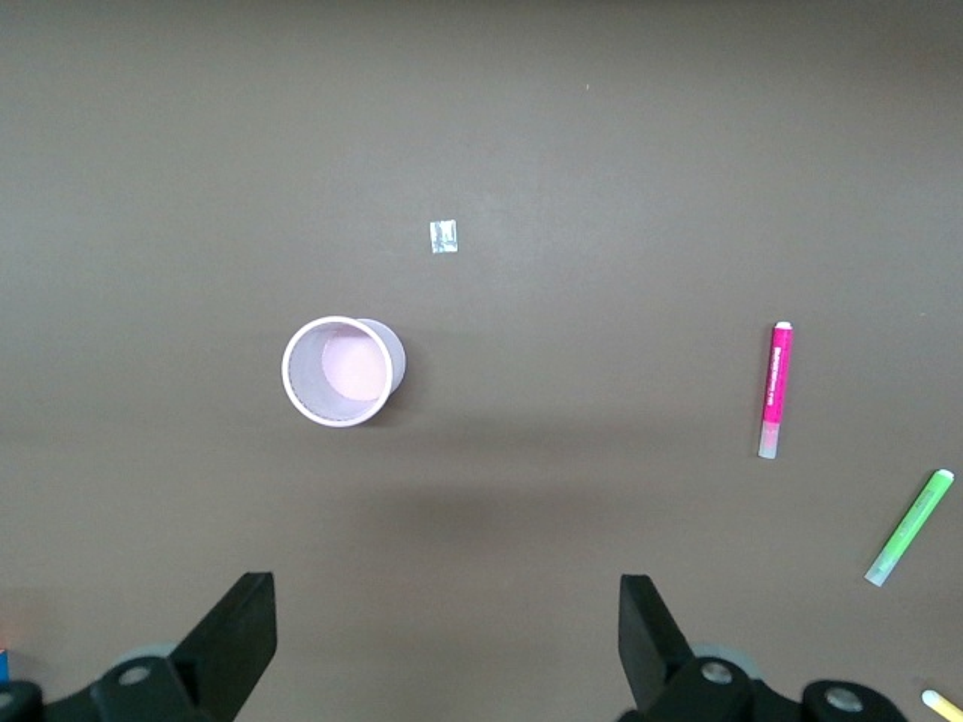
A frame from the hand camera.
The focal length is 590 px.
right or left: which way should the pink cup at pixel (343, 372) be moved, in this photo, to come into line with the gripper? right
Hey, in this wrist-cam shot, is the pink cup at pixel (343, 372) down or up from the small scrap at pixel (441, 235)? down
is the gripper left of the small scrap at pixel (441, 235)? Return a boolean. false
